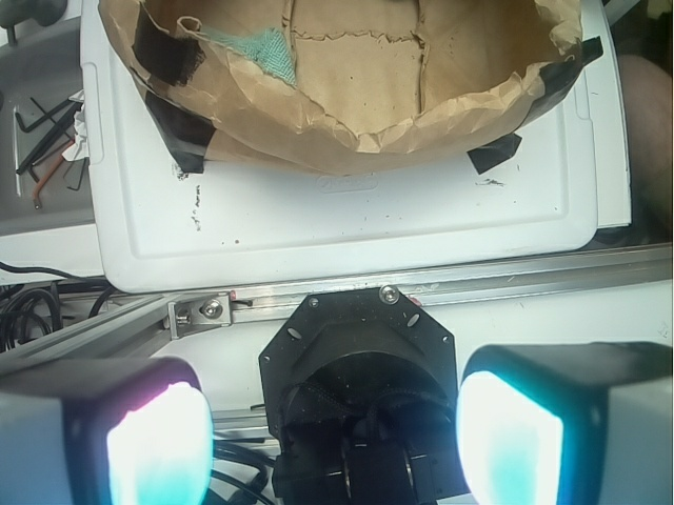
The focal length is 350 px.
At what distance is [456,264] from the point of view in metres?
0.290

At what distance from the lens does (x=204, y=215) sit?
0.297 metres

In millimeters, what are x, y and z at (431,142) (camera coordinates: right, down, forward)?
(53, -55, 165)

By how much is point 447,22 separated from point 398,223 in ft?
0.537

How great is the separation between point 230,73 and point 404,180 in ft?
0.585

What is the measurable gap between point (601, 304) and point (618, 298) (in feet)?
0.059

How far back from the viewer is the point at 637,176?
0.939 feet

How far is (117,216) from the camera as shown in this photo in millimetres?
299

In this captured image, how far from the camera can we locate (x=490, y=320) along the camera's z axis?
0.288m

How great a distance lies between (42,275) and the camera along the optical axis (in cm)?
32.5

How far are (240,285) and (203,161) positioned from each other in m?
0.112

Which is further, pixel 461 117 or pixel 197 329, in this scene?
pixel 197 329

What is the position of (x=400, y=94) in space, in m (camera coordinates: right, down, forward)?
(0.064, -0.130, 0.272)

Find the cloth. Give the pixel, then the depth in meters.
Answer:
(263, 47), 0.268 meters

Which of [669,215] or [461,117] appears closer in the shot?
[461,117]

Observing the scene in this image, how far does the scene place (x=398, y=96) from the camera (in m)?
0.272

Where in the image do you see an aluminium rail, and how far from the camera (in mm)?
(527, 279), 288 mm

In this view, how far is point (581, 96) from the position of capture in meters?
0.290
